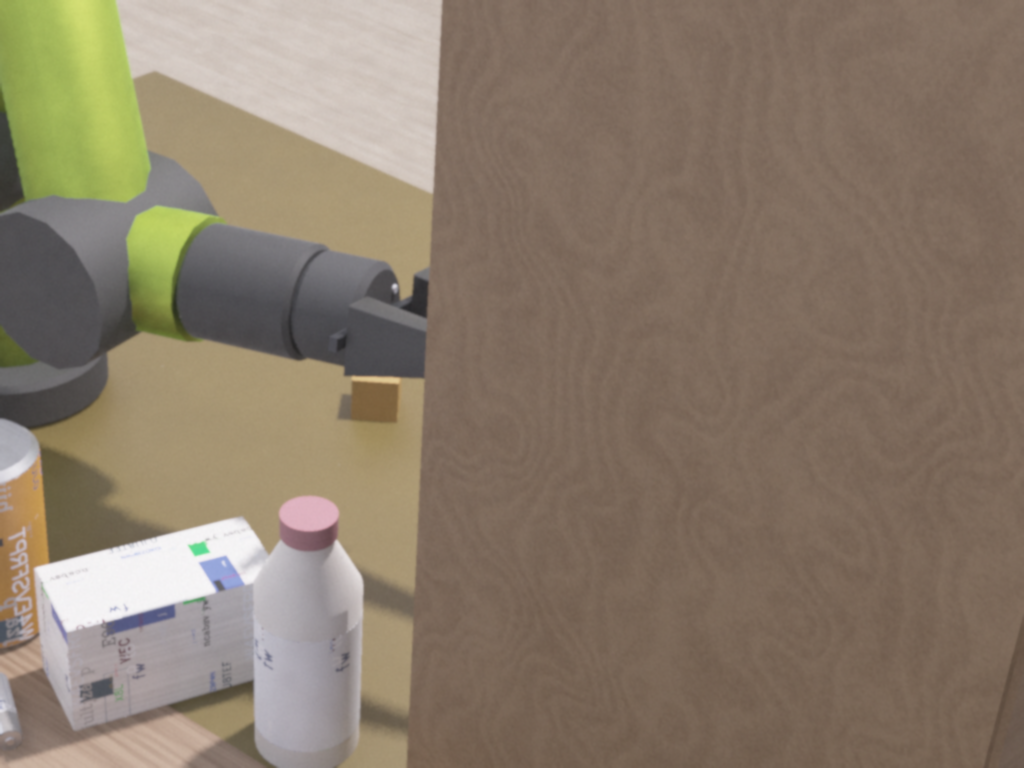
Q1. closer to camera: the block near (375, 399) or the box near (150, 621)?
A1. the box

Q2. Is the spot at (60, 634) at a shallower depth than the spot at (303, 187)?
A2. yes

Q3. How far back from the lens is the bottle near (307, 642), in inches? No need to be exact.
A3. roughly 39 in

